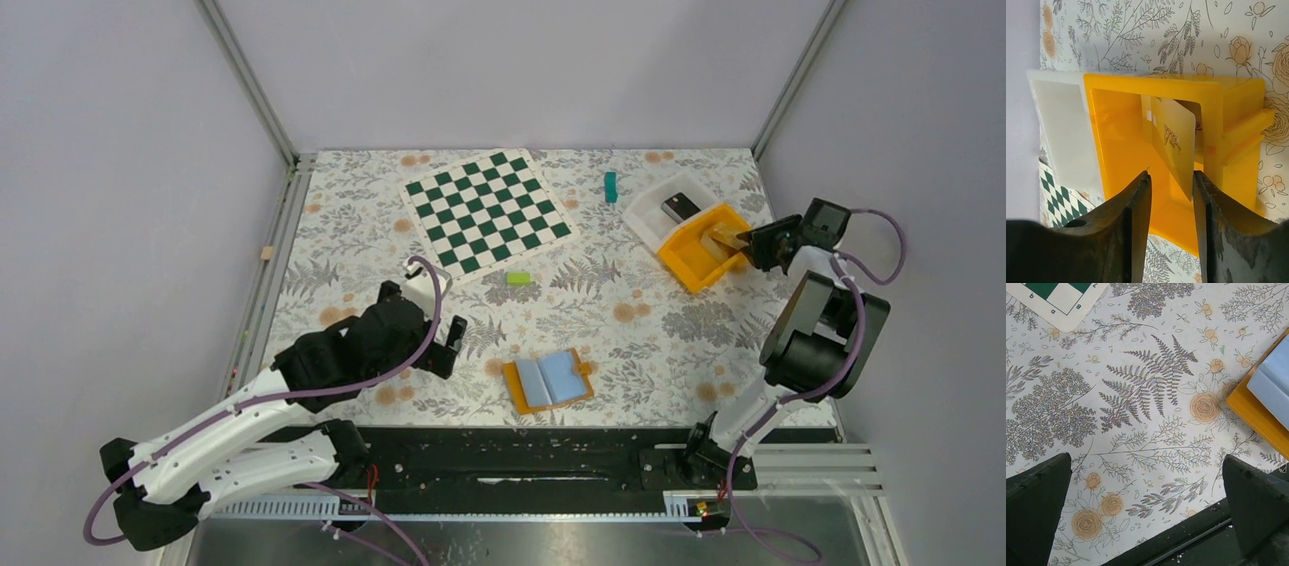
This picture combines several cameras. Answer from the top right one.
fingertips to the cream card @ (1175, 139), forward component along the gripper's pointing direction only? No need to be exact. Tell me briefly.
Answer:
Something like 23 mm.
